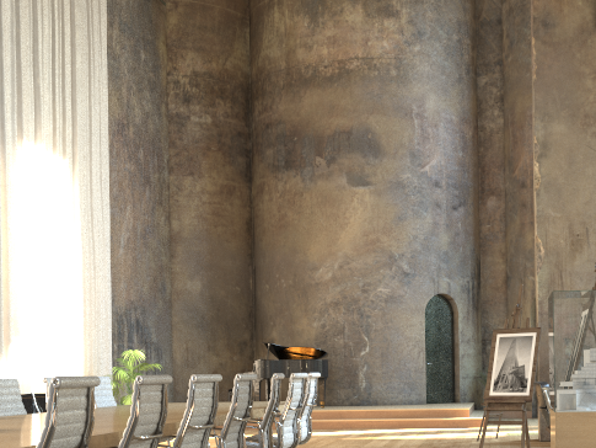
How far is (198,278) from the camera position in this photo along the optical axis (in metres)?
23.2

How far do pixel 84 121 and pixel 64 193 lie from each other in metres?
1.58

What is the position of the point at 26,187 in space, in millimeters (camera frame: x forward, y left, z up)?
(15944, 3904, 495)

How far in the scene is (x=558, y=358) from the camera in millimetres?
52064

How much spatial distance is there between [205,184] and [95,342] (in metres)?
6.36

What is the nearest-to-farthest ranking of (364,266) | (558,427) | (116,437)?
(116,437) → (558,427) → (364,266)

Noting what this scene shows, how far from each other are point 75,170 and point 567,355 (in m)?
40.4

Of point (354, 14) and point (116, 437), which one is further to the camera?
point (354, 14)

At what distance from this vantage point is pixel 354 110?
2248cm

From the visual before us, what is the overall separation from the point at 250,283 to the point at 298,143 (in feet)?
11.2

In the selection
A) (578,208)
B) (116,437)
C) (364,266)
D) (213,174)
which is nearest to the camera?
(116,437)

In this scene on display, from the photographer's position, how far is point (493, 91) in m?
24.0

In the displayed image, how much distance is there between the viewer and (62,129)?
17.4m

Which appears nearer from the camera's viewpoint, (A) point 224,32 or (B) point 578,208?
(B) point 578,208

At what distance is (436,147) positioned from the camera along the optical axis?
894 inches

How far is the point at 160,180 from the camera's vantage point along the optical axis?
22668mm

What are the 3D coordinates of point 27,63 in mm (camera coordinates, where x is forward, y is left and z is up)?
(16306, 3909, 2281)

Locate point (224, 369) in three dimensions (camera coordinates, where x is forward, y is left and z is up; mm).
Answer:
(23265, 1600, -3146)

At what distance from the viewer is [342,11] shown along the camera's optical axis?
22.8m

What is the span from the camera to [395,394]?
21671 millimetres

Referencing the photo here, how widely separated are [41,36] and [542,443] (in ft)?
30.8

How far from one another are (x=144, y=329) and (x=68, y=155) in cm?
472

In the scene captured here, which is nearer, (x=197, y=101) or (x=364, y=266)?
(x=364, y=266)
